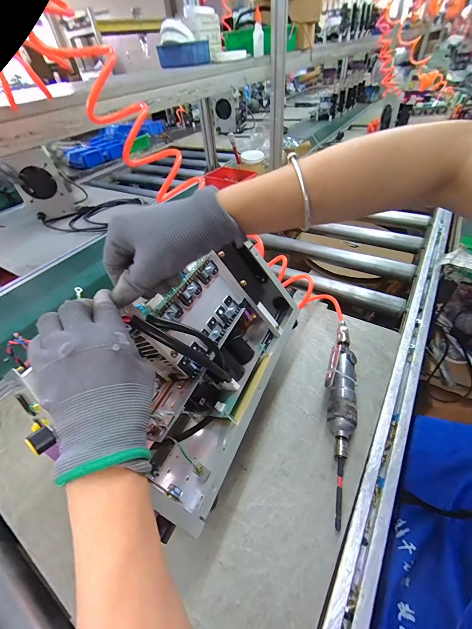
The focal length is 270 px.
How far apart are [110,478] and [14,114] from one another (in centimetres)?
54.4

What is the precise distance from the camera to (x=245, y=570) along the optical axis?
31.3 centimetres

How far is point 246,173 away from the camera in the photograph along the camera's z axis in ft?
3.791

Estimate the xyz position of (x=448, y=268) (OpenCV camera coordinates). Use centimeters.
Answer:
(50.5, -10.9, 63.9)

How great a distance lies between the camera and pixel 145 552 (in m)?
0.165

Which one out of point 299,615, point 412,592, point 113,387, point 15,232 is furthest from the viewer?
point 15,232

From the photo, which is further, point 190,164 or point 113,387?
point 190,164

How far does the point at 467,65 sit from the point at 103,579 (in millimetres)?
2955

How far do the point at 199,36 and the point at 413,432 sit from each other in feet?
4.241

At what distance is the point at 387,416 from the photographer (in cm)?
42.3

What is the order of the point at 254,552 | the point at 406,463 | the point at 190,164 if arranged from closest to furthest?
the point at 254,552 < the point at 406,463 < the point at 190,164

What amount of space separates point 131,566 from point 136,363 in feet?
0.406

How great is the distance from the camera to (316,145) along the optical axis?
139.8 centimetres

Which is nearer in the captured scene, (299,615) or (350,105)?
(299,615)

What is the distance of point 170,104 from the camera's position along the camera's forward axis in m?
0.655

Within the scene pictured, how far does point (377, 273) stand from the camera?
2.488 ft

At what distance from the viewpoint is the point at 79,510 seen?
0.169 m

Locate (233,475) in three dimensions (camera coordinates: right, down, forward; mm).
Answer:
(-4, 231, 384)

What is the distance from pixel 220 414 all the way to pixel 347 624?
248 mm

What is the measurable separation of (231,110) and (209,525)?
2233mm

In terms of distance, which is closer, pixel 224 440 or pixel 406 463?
pixel 224 440

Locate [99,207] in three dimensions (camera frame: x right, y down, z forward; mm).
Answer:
(-582, -456, 1147)

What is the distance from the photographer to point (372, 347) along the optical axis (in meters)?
0.516
